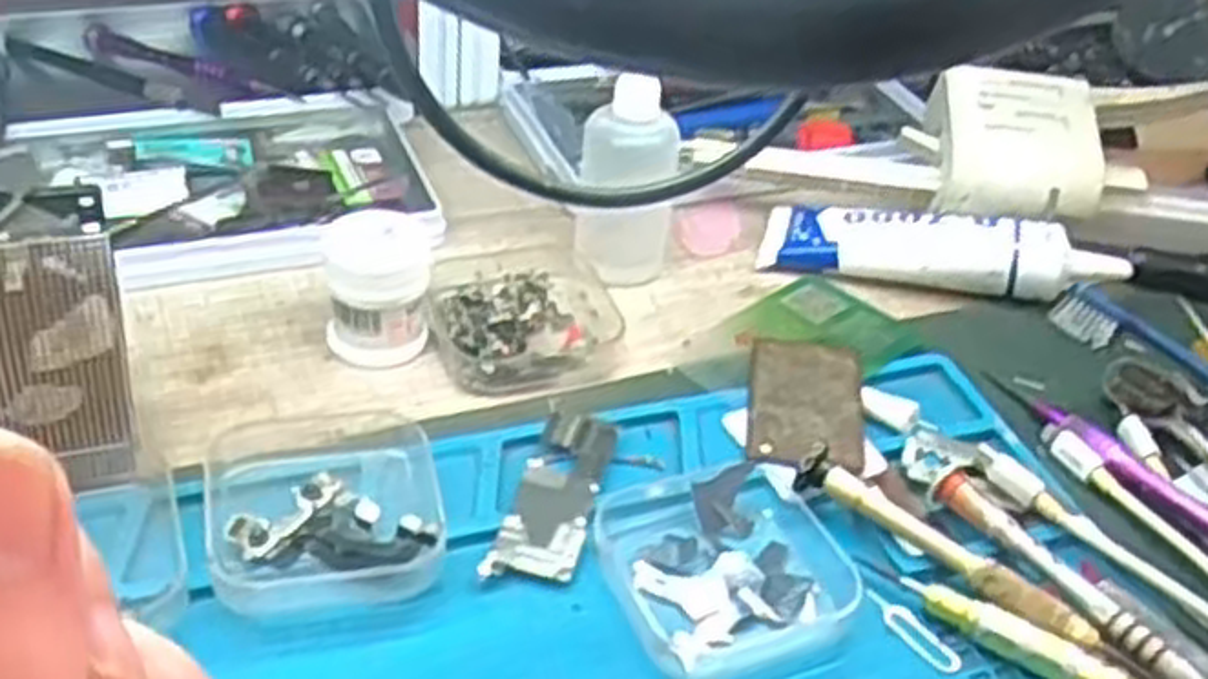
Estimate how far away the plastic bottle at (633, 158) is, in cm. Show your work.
Edges: (642, 74), (613, 286)
Real size ≈ 8.0 cm
Size in pixels = √((642 − 613)² + (286 − 74)²) = 214 px
Focal length ≈ 1270 px
Distance from the camera = focal length × real size / size in pixels = 1270 × 8.0 / 214 = 47.5 cm
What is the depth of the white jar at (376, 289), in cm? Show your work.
Edges: (376, 209), (376, 369)
Real size ≈ 5.4 cm
Size in pixels = 369 − 209 = 160 px
Distance from the camera = focal length × real size / size in pixels = 1270 × 5.4 / 160 = 42.9 cm
